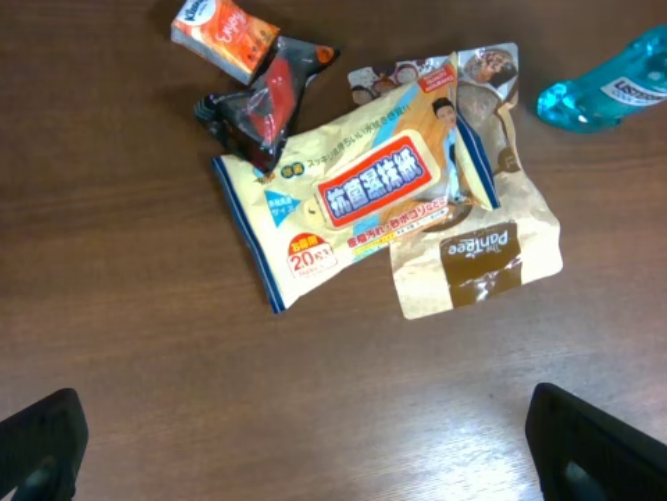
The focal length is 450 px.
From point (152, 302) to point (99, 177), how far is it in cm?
10.9

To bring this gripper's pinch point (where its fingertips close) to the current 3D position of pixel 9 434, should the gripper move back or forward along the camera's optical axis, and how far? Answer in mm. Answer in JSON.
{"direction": "back", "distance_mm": 25}

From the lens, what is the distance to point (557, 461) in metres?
0.087

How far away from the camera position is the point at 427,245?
1.308 ft

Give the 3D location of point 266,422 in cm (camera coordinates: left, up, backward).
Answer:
(5.6, -14.3, -37.2)

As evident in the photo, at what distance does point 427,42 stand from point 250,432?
15.32 inches

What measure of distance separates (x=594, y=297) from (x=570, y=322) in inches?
1.49

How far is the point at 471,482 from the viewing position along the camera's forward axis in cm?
41.6

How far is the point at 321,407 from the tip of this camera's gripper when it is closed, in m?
0.306

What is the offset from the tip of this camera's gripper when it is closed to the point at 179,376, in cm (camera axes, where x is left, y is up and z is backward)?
(11.8, -6.7, -26.2)

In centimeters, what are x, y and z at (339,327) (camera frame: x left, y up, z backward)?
(-0.5, -6.7, -39.4)

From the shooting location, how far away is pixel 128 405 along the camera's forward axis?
0.345 meters

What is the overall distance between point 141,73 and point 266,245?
0.586 feet

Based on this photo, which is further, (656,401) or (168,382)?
(656,401)

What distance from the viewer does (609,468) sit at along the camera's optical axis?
7.3 cm

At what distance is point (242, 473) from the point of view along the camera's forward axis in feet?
1.193

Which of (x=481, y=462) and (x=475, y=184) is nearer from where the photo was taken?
(x=475, y=184)

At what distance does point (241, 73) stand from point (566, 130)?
0.327 meters

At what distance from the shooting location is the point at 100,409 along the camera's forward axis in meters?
0.339

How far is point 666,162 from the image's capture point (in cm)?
50.0

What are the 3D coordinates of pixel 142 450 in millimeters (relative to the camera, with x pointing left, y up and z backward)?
(150, -157, -345)

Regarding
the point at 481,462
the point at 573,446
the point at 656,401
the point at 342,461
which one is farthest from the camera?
the point at 656,401

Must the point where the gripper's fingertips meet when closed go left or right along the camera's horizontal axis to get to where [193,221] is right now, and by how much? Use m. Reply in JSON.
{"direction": "left", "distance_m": 0.110}

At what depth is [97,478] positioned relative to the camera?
0.335 metres

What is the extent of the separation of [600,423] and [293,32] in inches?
15.91

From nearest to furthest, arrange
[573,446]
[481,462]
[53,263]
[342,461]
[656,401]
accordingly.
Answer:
[573,446] → [53,263] → [342,461] → [481,462] → [656,401]

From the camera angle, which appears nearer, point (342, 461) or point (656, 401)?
point (342, 461)
